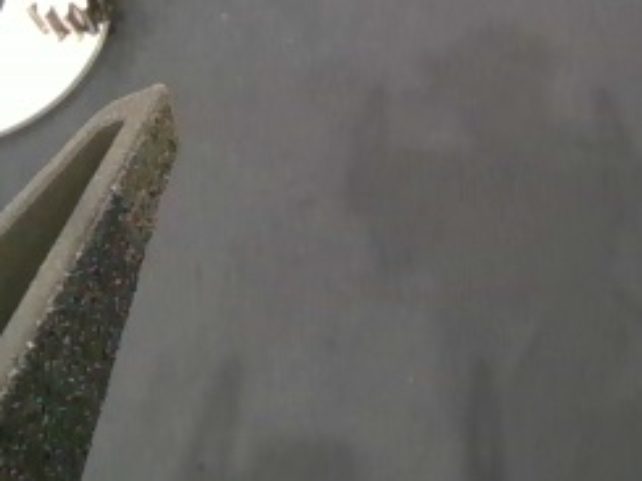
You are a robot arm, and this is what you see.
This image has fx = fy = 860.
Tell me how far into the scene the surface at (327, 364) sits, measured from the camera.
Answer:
approx. 36.7cm
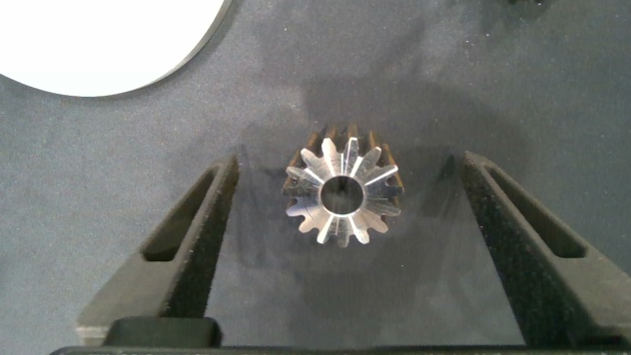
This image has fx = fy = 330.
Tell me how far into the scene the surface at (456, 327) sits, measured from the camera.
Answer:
approx. 15.9cm
